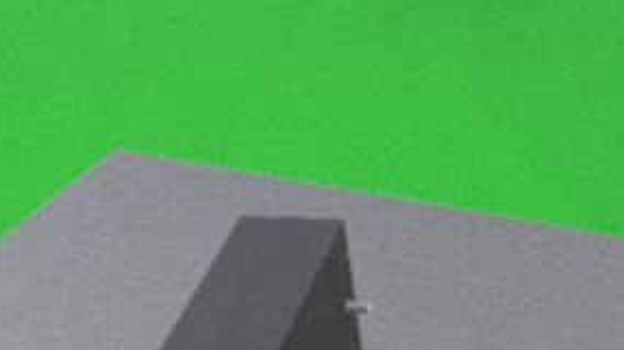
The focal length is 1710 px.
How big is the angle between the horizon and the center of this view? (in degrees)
About 28°.
